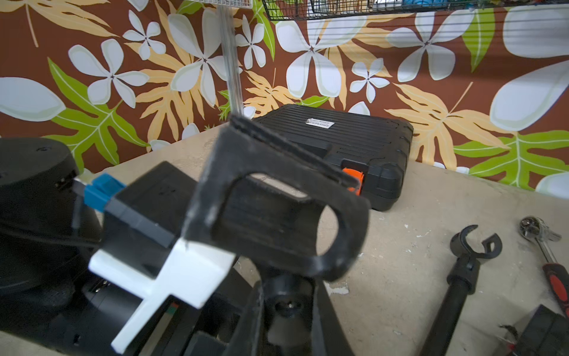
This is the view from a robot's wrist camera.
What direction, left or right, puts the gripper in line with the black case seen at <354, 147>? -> Right
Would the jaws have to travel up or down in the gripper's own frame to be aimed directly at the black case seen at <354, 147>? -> Down
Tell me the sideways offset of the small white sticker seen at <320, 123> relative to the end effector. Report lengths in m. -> Right: 0.085 m
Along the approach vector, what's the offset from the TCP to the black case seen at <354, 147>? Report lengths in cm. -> 29.3 cm
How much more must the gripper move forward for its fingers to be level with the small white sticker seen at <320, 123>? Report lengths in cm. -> 42.4 cm
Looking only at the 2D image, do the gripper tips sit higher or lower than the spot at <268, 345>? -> Higher
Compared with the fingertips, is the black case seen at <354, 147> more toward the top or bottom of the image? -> Top
